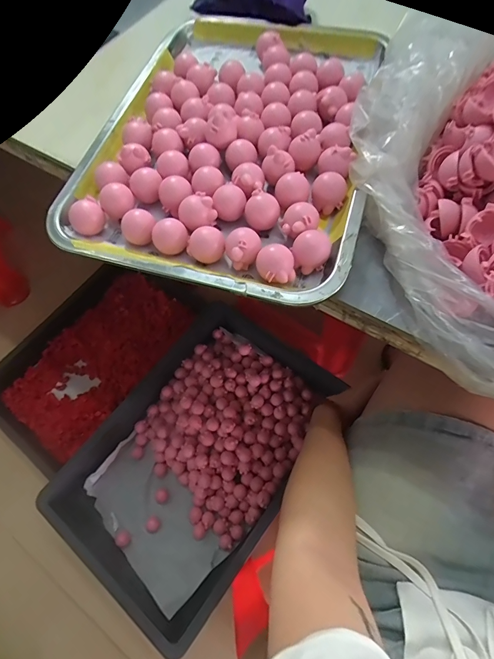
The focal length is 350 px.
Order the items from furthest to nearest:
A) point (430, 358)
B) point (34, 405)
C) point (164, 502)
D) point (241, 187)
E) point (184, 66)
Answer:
point (34, 405) > point (164, 502) > point (184, 66) > point (241, 187) > point (430, 358)

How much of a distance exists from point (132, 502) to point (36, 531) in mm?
318

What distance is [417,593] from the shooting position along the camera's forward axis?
306 mm

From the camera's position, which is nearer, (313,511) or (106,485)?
(313,511)

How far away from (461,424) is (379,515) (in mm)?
129

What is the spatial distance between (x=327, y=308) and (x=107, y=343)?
88.5 centimetres

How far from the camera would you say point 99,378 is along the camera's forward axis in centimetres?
104.1

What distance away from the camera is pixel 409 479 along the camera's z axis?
36.3 cm

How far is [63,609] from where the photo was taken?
83.1cm

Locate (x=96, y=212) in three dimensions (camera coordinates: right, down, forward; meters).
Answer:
(-0.131, -0.102, 0.307)

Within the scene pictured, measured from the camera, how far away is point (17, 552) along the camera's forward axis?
880 mm

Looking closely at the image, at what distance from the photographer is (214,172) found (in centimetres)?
31.2

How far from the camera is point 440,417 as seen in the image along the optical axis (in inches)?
14.88

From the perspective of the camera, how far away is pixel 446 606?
0.29 meters

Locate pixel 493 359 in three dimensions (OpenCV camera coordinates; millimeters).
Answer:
(163, 20, 235)

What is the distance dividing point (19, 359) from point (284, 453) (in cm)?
80.0

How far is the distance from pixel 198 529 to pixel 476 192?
0.79 m

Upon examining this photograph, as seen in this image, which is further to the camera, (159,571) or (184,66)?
(159,571)

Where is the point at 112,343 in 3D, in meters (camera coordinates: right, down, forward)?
(-0.395, 0.042, 1.039)

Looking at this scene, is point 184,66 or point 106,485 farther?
point 106,485

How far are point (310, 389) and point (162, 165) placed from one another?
64.6 cm

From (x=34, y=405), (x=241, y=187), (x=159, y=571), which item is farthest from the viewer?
(x=34, y=405)

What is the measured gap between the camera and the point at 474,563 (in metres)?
0.33
